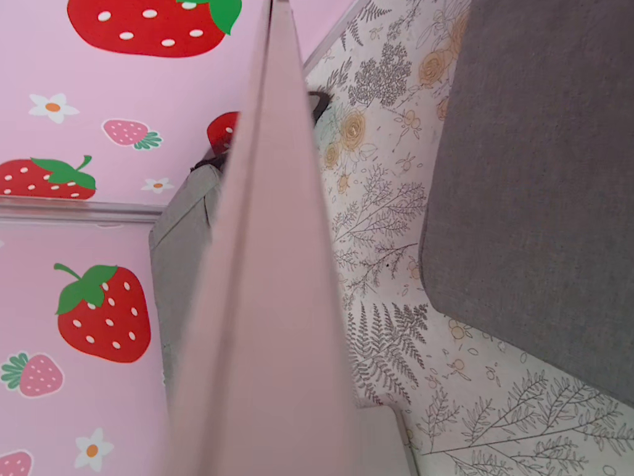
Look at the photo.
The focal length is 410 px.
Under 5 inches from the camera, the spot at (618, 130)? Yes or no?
no
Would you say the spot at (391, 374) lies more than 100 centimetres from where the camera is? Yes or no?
no
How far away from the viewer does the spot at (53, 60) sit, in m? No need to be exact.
The camera is 0.46 metres from the spot at (53, 60).
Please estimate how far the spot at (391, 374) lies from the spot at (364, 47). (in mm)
Straight line: 317 millimetres.
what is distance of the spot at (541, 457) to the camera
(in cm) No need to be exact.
About 31 centimetres from the camera.
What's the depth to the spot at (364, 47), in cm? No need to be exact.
45 centimetres, roughly.
